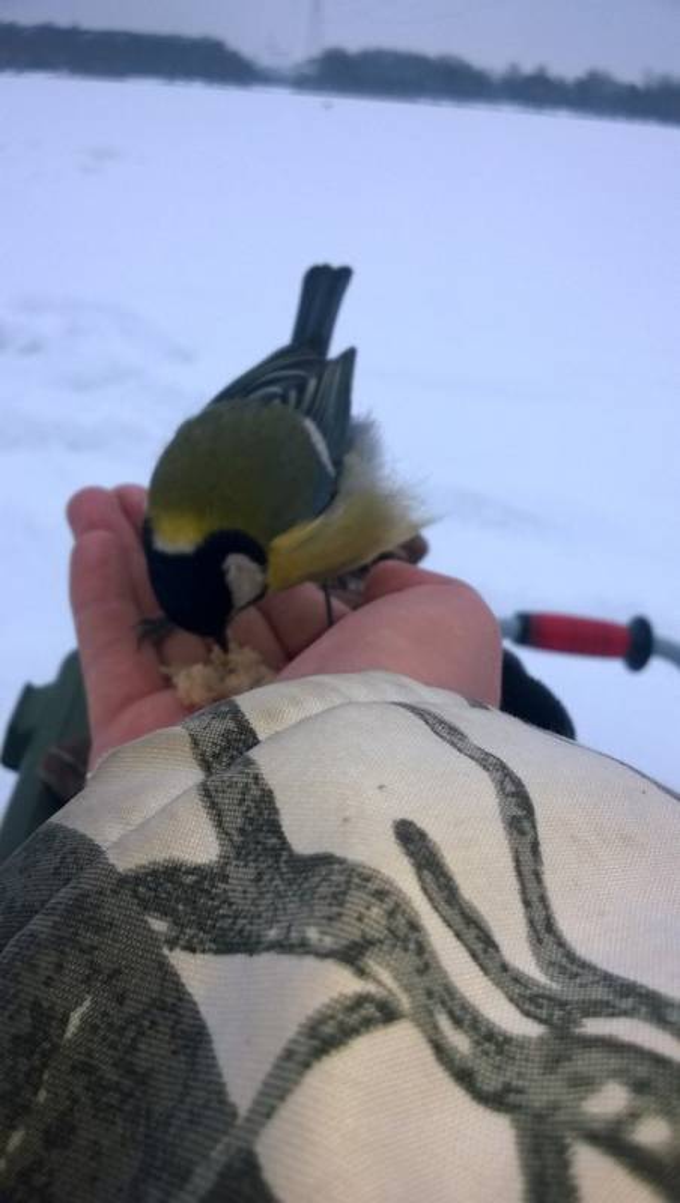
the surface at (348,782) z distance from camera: 26 cm.
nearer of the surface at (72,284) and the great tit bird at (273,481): The great tit bird at (273,481).
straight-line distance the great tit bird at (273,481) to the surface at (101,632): 7 cm.
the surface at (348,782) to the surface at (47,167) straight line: 48 cm.
